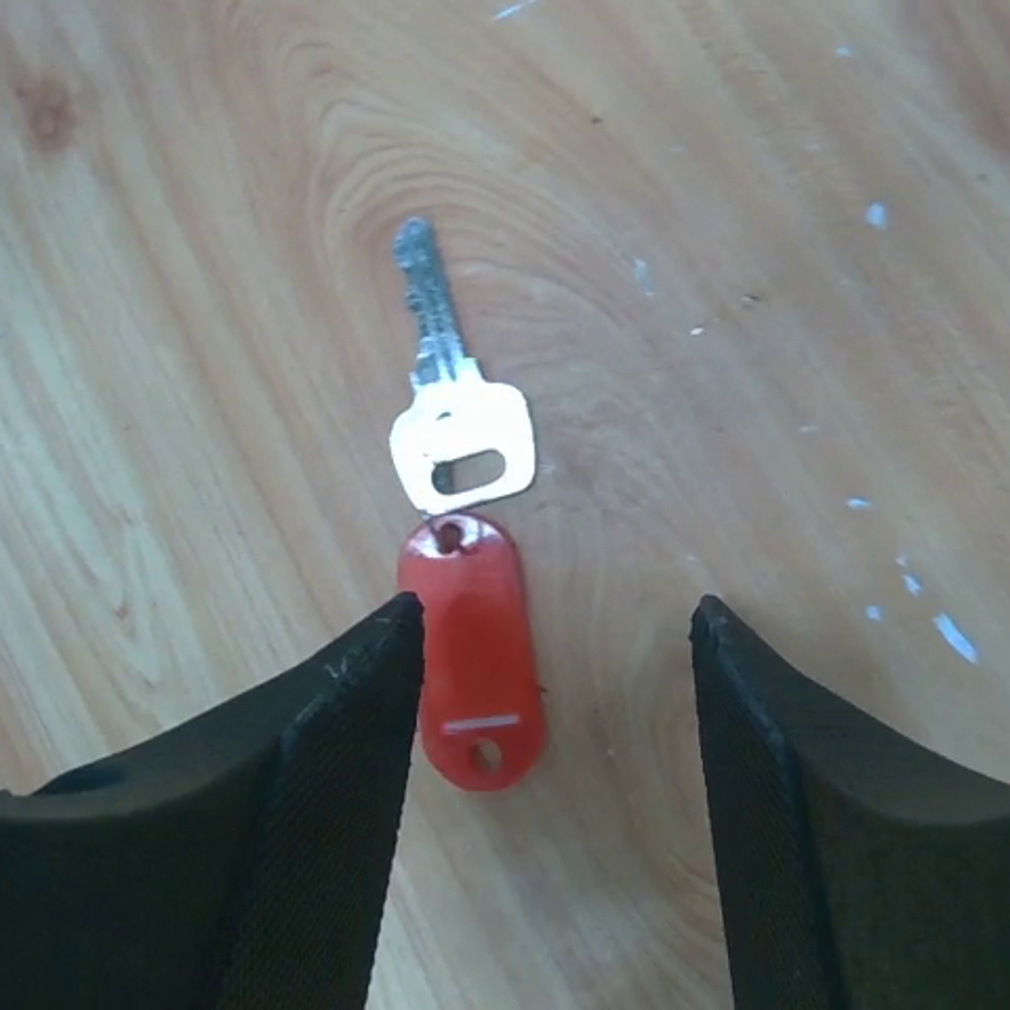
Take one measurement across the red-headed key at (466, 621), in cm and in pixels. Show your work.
Physical size ≈ 4.9 cm
Edges: (451, 515), (491, 790)
Apparent size = √((491 − 451)² + (790 − 515)²) = 278 px
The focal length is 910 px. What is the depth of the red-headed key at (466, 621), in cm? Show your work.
Depth = focal length × physical size ÷ apparent size = 910 × 4.9 ÷ 278 = 16.0 cm
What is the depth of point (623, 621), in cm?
15.6
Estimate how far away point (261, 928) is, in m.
0.075
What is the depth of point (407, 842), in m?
0.162
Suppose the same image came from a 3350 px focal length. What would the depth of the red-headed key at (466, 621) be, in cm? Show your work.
Depth = focal length × physical size ÷ apparent size = 3350 × 4.9 ÷ 278 = 59.0 cm
